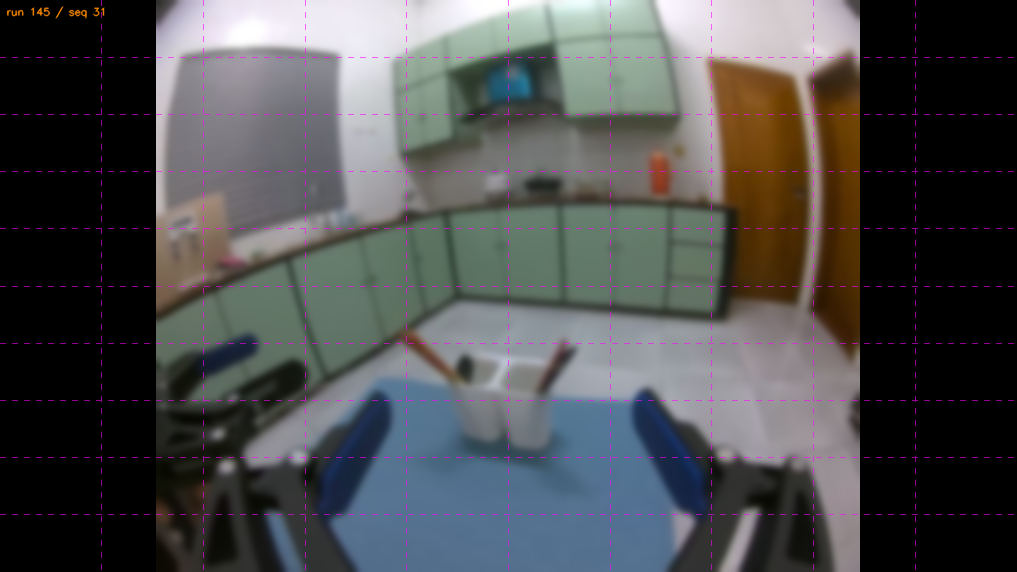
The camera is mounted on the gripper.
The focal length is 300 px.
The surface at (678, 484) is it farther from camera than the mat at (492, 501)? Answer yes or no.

No.

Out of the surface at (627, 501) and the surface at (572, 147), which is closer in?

The surface at (627, 501).

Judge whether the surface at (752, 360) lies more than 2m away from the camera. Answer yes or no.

No.

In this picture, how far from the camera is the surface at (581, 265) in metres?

2.0m.

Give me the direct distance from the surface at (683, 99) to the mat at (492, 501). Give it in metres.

2.7m.

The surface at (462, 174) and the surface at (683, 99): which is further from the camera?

The surface at (462, 174).

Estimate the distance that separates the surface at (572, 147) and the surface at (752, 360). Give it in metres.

2.1m.

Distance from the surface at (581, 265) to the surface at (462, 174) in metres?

1.6m.

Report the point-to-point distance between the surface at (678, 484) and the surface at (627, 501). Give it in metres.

0.3m.

